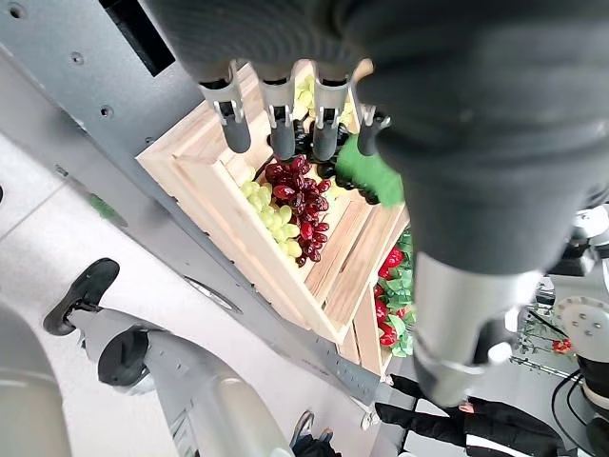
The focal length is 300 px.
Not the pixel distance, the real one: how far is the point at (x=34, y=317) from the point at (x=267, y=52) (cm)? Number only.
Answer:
94.4
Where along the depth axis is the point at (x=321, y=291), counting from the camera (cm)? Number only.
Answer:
57.5
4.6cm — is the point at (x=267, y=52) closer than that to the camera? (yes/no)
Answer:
No.
